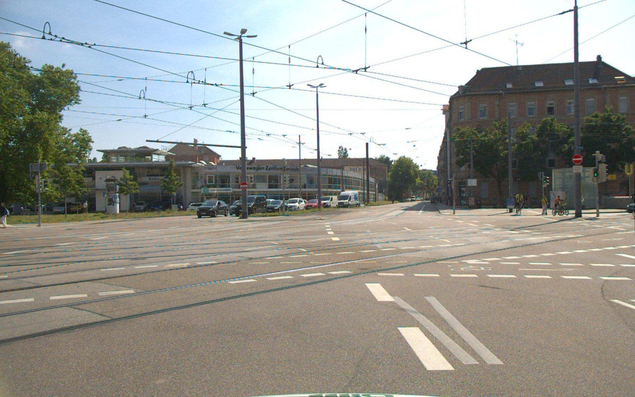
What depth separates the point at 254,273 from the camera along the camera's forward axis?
10.6m

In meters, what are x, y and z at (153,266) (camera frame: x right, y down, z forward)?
(-3.76, 1.51, 11.84)

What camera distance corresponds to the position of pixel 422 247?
15.4 m

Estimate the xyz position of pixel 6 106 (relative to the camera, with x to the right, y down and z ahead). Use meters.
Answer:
(-30.54, -8.16, 51.55)

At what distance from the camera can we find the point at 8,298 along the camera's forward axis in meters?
8.23

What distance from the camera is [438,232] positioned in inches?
868

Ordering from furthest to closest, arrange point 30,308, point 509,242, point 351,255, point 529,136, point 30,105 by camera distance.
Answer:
1. point 529,136
2. point 30,105
3. point 509,242
4. point 351,255
5. point 30,308

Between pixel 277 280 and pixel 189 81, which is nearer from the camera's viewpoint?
pixel 277 280

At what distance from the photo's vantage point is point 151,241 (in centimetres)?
2015

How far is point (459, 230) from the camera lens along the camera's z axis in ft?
74.7

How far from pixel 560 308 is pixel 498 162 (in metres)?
72.7

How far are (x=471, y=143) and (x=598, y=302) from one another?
2516 inches

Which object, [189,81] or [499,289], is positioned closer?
[499,289]

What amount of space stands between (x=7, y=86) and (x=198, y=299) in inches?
2099

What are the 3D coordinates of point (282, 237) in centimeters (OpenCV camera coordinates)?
(-154, 155, 2070)

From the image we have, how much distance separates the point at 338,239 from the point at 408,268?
26.9ft

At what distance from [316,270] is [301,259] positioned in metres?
1.96

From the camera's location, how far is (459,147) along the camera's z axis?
67.7m

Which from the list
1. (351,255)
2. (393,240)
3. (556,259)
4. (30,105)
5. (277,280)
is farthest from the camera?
(30,105)

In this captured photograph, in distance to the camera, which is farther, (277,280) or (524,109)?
(524,109)

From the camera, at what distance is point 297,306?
7287 millimetres

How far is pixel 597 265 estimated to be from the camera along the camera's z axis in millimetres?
11577

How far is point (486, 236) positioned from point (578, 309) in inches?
477
